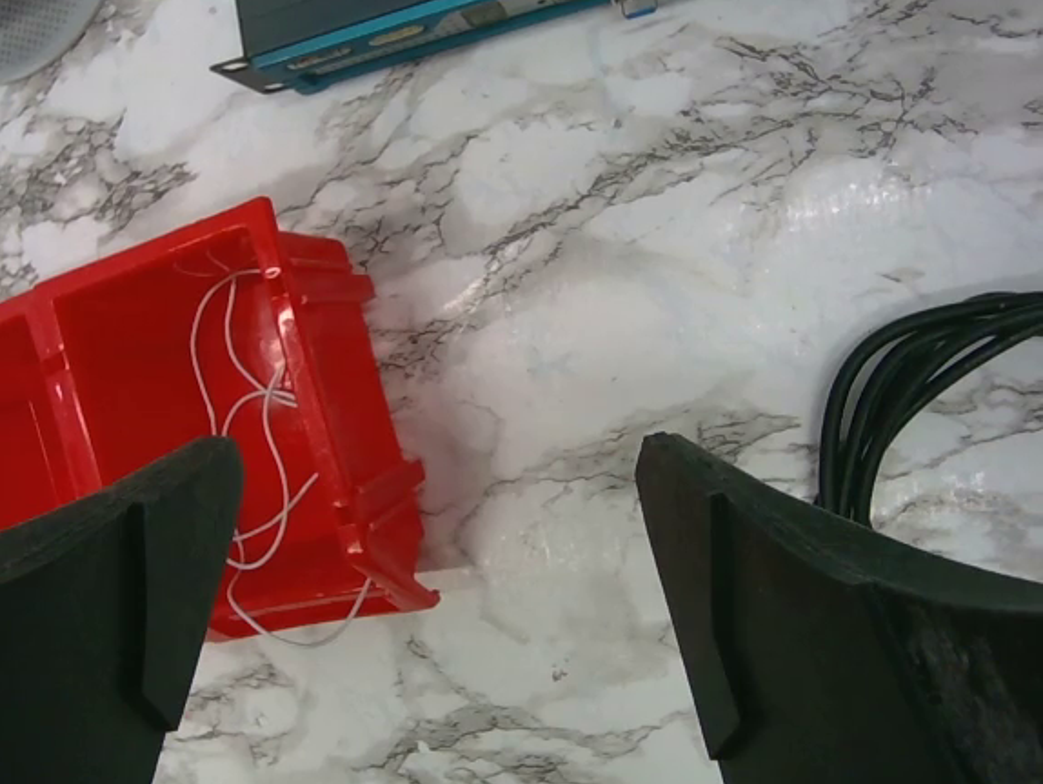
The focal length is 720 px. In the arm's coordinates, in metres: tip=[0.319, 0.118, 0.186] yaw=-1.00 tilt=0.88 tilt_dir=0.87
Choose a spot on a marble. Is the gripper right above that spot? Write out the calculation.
Marble: pixel (625, 228)
Spot straight below the gripper: (584, 388)
Offset right in the image ≈ 0.017 m
Offset up in the image ≈ 0.067 m
Image right, in the arm's axes = (cos(yaw), sin(yaw)) = (cos(-1.00), sin(-1.00)) = (0.540, -0.841)
Image up, in the arm's axes = (-sin(yaw), cos(yaw)) = (0.841, 0.540)
Move = offset right × image right + offset up × image up = 0.017 × (0.540, -0.841) + 0.067 × (0.841, 0.540) = (0.066, 0.022) m
Goal = tip + move = (0.319, 0.118) + (0.066, 0.022) = (0.385, 0.140) m
Length of the move = √(0.066² + 0.022²) = 0.070 m
Lined up (within 0.02 m)? 0.070 ≥ 0.02, so no
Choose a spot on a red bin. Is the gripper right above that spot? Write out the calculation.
Red bin: pixel (28, 404)
Spot straight below the gripper: (584, 388)
Offset right in the image ≈ -0.320 m
Offset up in the image ≈ -0.015 m
Image right, in the arm's axes = (cos(yaw), sin(yaw)) = (cos(-1.00), sin(-1.00)) = (0.540, -0.841)
Image up, in the arm's axes = (-sin(yaw), cos(yaw)) = (0.841, 0.540)
Move = offset right × image right + offset up × image up = -0.320 × (0.540, -0.841) + (-0.015) × (0.841, 0.540) = (-0.185, 0.261) m
Goal = tip + move = (0.319, 0.118) + (-0.185, 0.261) = (0.134, 0.379) m
Length of the move = √((-0.185)² + 0.261²) = 0.320 m
Lined up (within 0.02 m)? 0.320 ≥ 0.02, so no
